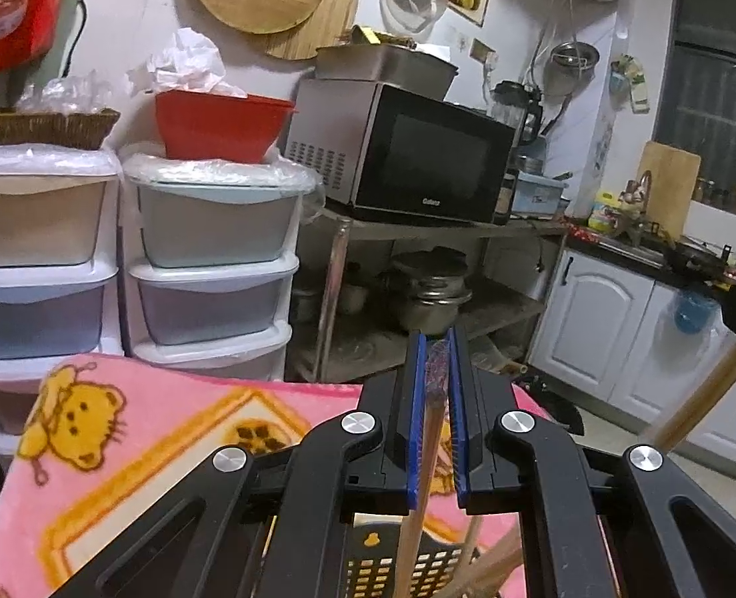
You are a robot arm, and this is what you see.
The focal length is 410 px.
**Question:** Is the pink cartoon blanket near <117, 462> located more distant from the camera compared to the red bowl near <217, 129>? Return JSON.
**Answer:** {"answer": false}

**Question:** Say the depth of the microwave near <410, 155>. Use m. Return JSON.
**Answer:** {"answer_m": 0.813}

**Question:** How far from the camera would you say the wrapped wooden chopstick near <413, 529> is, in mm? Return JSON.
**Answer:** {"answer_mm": 136}

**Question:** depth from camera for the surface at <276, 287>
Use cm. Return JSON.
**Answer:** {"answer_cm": 82.1}

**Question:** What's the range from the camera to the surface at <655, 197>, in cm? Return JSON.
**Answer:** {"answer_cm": 159.4}

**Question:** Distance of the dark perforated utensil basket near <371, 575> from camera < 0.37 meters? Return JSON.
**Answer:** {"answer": true}

